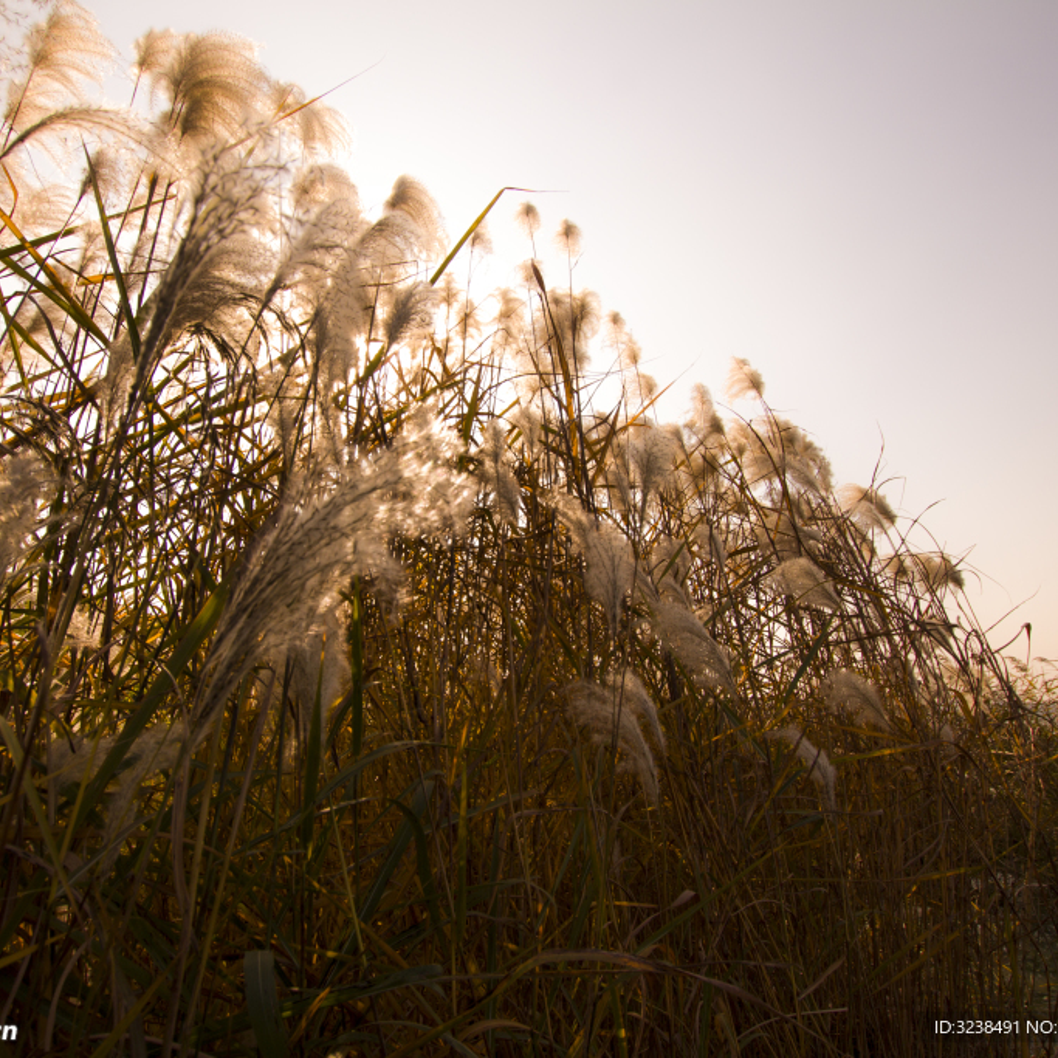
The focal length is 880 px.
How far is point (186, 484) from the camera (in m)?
1.84
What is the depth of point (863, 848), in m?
2.33
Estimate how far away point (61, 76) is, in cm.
190.4
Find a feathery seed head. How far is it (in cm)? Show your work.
Location: (618, 725)
Endpoints: (587, 680), (659, 795)
Apparent size = √((659 - 587)² + (795 - 680)²) = 136 px
Real size ≈ 27.7 cm
Distance = focal length · real size / apparent size = 880 · 27.7 / 136 = 179.2 cm
